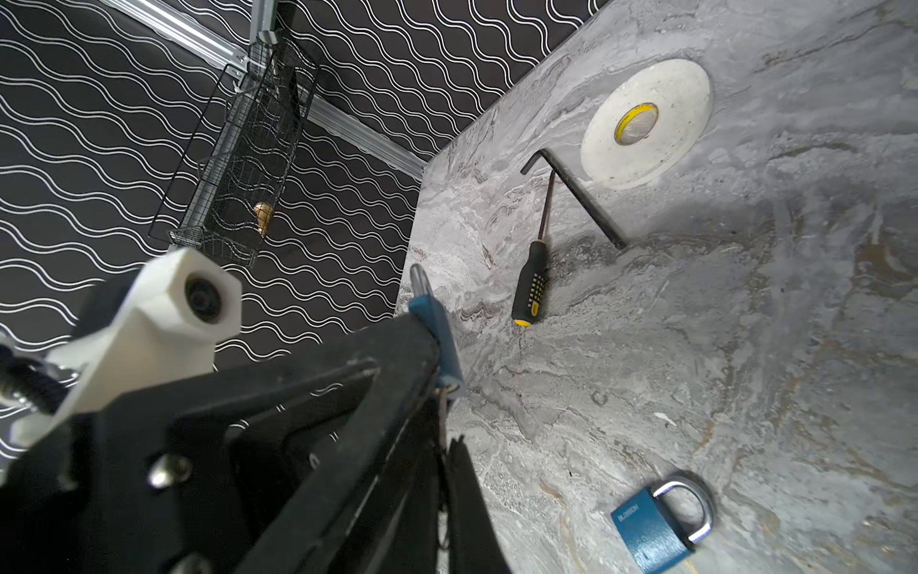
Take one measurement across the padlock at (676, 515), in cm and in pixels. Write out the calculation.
True span ≈ 6.1 cm
Endpoints: (627, 547), (707, 496)
Apparent span = √((707 − 627)² + (547 − 496)²) = 95 px
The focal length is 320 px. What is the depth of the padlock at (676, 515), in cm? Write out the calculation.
Depth = focal length × true span ÷ apparent span = 320 × 6.1 ÷ 95 = 20.5 cm
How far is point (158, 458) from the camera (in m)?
0.070
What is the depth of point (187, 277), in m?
0.127
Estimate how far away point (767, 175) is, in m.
0.226
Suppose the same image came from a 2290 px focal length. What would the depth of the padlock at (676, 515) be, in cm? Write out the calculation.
Depth = focal length × true span ÷ apparent span = 2290 × 6.1 ÷ 95 = 147.0 cm
